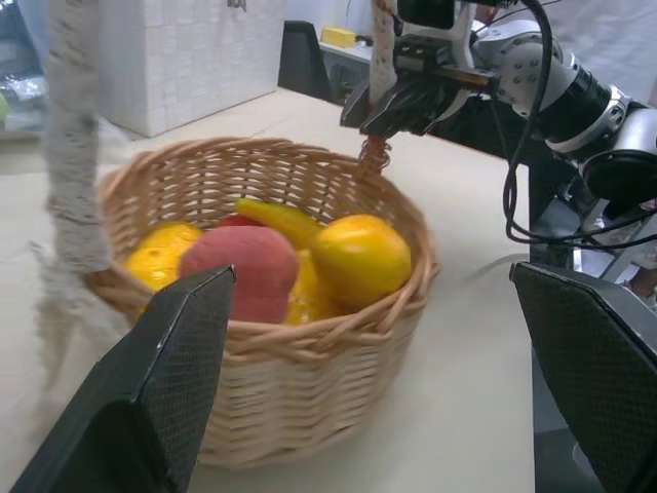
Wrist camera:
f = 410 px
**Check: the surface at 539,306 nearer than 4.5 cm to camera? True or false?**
False.

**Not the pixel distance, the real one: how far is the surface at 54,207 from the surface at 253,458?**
13.4 cm.

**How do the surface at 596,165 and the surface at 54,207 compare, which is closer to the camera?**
The surface at 54,207.

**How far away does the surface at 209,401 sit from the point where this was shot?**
7.9 cm.

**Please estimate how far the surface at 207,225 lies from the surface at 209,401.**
24.2 cm.

